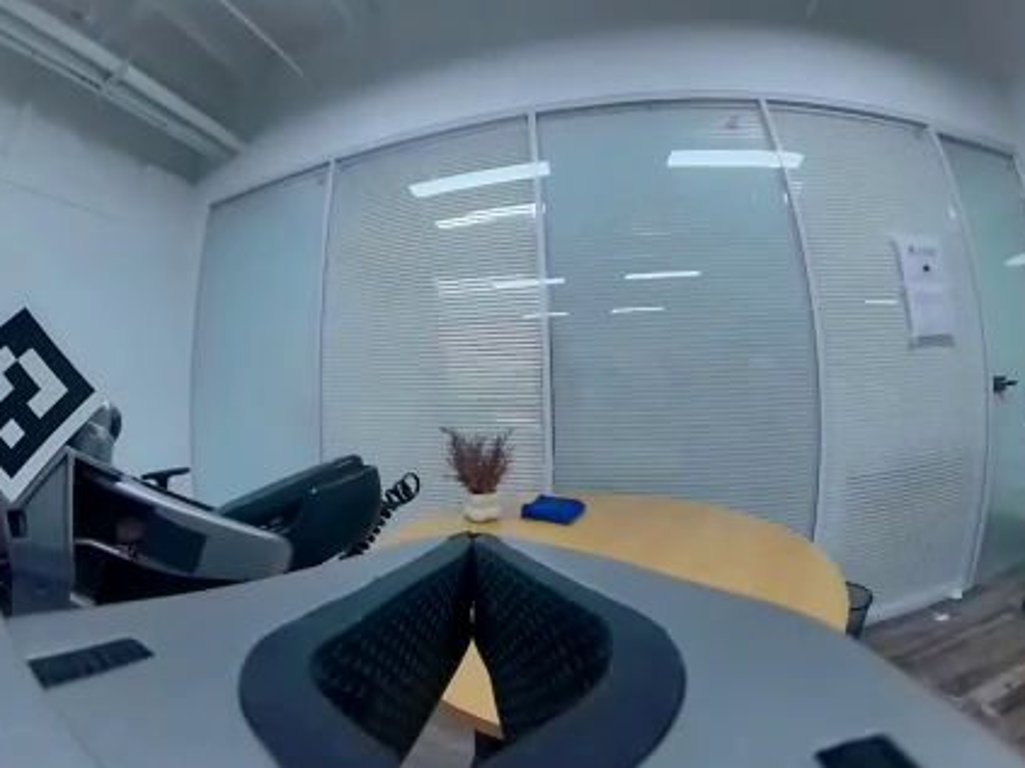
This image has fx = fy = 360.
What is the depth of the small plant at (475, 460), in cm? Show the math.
Real span ≈ 16.2 cm
Endpoints: (449, 460), (510, 460)
Span in the image = 510 − 449 = 61 px
Depth = focal length × real span ÷ span in the image = 360 × 16.2 ÷ 61 = 95.6 cm
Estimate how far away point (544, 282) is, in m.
1.401
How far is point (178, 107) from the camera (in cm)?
149.8
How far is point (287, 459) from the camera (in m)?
1.683
